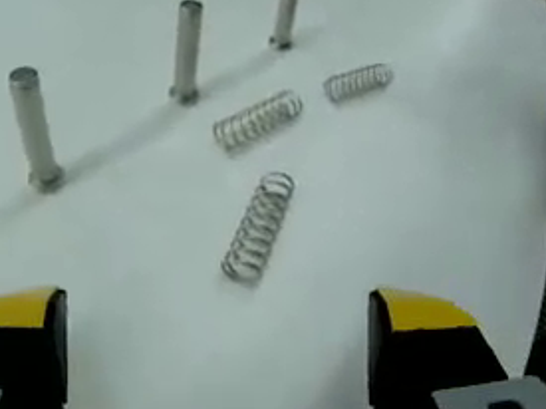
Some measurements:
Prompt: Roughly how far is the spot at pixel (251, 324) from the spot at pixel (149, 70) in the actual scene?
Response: 168 millimeters

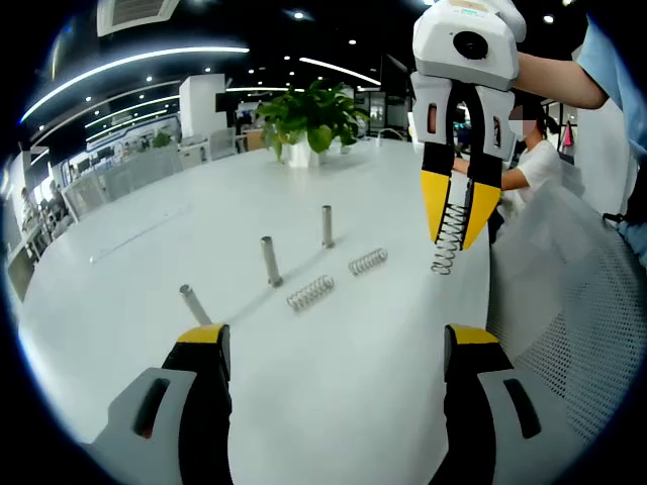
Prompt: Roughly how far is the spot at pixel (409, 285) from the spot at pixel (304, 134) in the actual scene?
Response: 560 millimeters

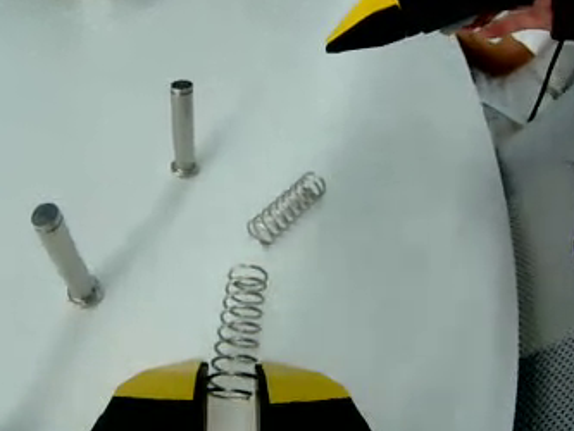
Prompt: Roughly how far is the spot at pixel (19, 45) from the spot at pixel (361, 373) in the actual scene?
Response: 456 millimeters

